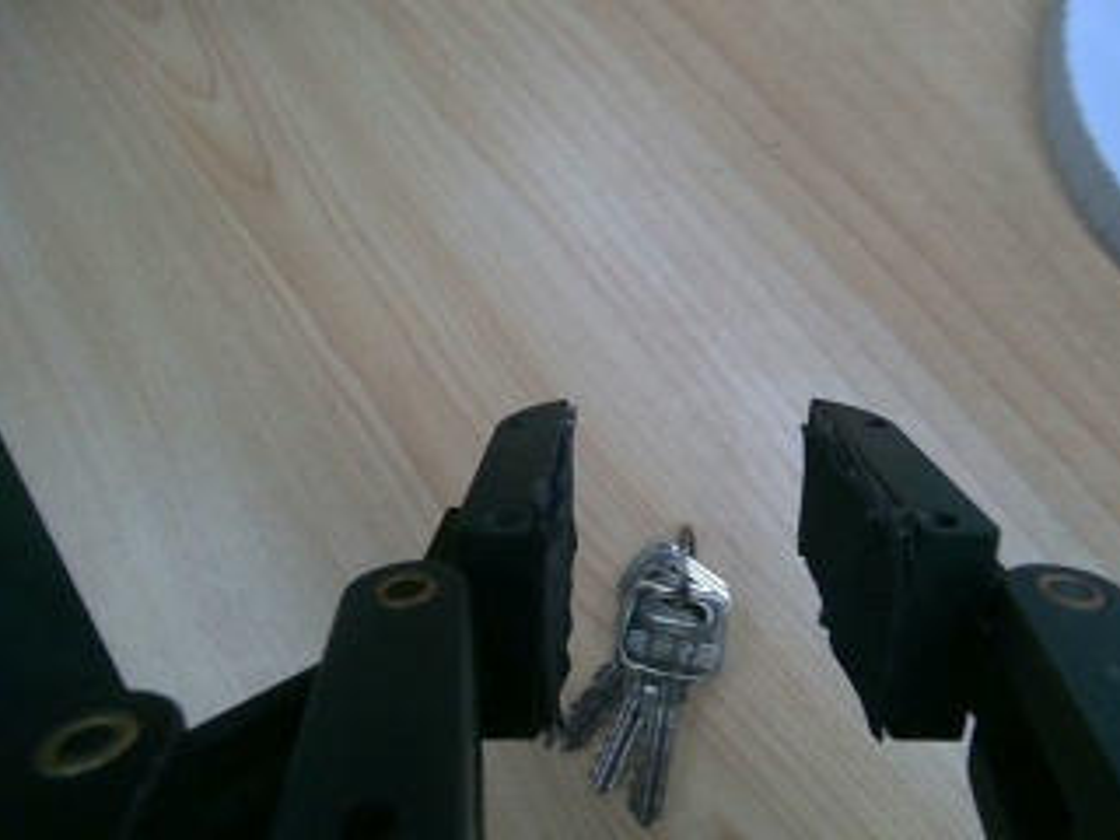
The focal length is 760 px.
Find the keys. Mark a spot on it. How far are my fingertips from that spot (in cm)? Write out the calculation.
Where the fingertips would meet: pixel (684, 478), depth ≈ 11.2 cm
Keys: pixel (656, 652), depth ≈ 17.3 cm
Ahead = object depth − fingertip depth = 17.3 − 11.2 = 6.1 cm
Right of the fingertips ≈ -0.2 cm
Down from the fingertips ≈ 4.4 cm
Straight-line distance = √(ahead² + right² + down²) = √(6.1² + (-0.2)² + 4.4²) = 7.5 cm
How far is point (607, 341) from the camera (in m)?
0.204
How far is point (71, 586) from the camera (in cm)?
19.8
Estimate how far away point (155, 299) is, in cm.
21.6
